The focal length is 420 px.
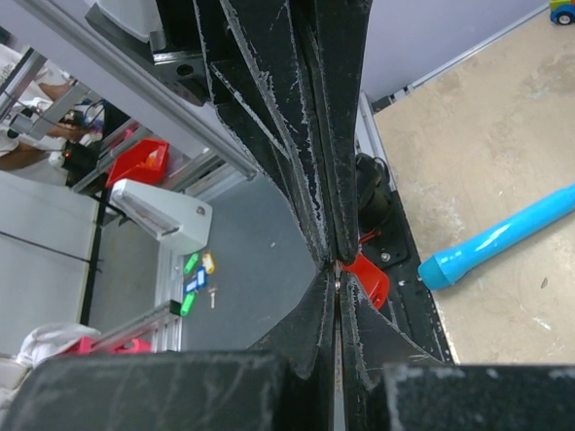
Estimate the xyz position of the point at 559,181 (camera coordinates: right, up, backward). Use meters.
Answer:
(0.367, 0.047, -0.527)

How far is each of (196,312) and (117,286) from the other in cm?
203.6

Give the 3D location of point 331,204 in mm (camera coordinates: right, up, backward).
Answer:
(14, 3, -128)

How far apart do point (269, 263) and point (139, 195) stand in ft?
0.938

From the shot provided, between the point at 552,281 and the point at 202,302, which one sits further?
the point at 202,302

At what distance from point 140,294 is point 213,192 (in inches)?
65.62

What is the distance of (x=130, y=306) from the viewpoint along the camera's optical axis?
2490mm

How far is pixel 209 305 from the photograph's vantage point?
2.778 feet

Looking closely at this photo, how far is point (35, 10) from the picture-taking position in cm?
66.1

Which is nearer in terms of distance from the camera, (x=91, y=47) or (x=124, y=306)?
(x=91, y=47)

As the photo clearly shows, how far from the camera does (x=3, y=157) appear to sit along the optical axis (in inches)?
62.80

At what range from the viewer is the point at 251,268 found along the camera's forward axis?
82.0cm

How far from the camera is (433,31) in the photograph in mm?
756

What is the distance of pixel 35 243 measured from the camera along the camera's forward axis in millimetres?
2769

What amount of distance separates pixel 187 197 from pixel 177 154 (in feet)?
1.308

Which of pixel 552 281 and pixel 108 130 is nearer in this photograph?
pixel 552 281

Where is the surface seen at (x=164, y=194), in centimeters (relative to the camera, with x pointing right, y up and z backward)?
(-24.7, 4.3, -90.6)

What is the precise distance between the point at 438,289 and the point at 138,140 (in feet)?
3.936

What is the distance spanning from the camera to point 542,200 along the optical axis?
50.2 centimetres

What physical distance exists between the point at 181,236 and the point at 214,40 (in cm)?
81.1

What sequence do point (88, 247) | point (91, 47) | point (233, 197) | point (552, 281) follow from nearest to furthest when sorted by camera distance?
point (552, 281), point (91, 47), point (233, 197), point (88, 247)

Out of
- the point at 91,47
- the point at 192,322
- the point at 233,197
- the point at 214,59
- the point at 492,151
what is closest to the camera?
the point at 214,59

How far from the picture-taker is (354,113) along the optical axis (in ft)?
0.402
